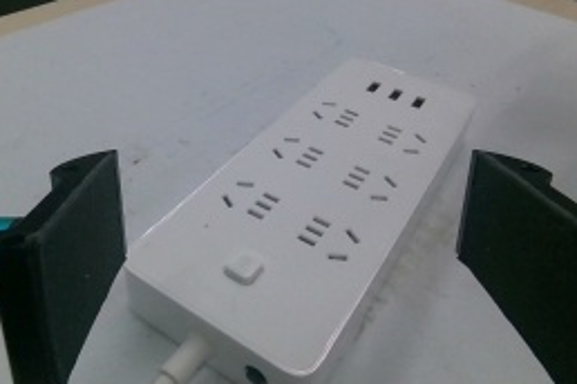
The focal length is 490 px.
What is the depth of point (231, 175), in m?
0.227
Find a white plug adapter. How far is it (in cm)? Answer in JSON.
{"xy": [256, 271], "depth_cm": 18.3}
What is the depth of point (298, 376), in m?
0.156
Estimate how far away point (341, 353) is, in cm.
18.4
